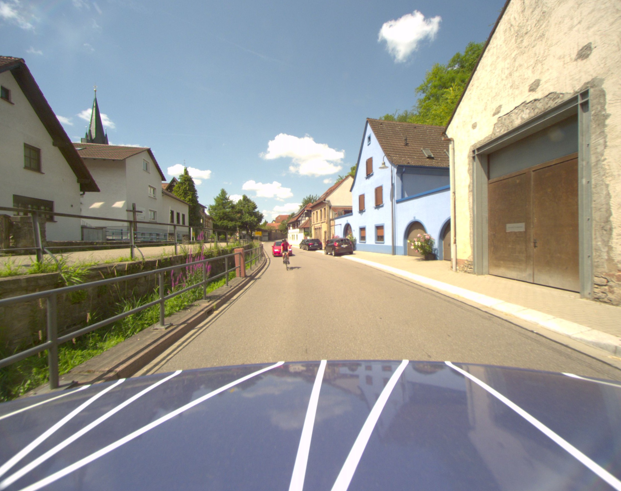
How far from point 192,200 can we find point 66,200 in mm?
28979

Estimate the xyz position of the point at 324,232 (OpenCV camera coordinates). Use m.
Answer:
(2.32, -1.93, 35.95)

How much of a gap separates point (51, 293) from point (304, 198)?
71.3m

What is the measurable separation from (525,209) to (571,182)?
1.26 meters

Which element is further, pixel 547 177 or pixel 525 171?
pixel 525 171

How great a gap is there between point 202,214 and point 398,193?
129 ft

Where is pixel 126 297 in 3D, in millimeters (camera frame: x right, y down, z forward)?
(-3844, 1086, 5385)

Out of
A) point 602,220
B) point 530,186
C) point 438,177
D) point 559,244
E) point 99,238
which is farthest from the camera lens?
point 99,238

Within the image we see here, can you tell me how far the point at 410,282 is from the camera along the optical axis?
27.5 feet

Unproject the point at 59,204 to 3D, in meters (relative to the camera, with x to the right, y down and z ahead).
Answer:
(-14.62, -2.39, 15.05)

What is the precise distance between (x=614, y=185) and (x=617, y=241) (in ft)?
3.31

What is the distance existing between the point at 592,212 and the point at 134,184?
3055cm

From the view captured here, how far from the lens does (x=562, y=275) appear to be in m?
5.33

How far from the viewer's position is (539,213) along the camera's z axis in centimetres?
583

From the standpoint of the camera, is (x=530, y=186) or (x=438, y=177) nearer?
(x=530, y=186)

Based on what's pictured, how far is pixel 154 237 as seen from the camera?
23.5 m

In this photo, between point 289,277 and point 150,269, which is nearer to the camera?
point 150,269

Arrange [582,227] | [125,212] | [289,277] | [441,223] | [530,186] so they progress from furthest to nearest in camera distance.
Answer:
1. [125,212]
2. [441,223]
3. [289,277]
4. [530,186]
5. [582,227]

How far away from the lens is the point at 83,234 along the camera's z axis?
16.9 meters

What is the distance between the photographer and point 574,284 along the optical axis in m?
5.04

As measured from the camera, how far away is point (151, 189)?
28.6 metres

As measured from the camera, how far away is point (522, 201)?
6319 millimetres

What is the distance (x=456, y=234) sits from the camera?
340 inches
